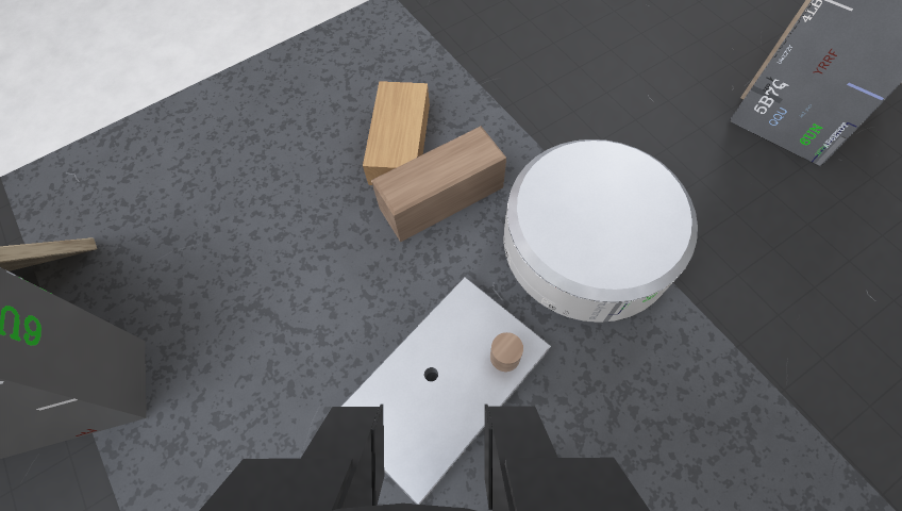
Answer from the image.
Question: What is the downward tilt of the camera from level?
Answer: 64°

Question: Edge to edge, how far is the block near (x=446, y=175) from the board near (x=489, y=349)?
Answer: 1.4 inches

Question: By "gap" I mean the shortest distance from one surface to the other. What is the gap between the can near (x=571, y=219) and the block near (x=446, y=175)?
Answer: 0.4 inches

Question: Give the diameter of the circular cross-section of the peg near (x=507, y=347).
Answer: 0.5 inches

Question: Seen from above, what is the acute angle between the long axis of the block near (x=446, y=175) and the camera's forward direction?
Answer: 63°

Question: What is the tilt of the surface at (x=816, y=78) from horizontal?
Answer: 79°

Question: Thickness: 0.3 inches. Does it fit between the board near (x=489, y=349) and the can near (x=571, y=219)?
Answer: yes

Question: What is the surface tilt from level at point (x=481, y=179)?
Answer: 90°

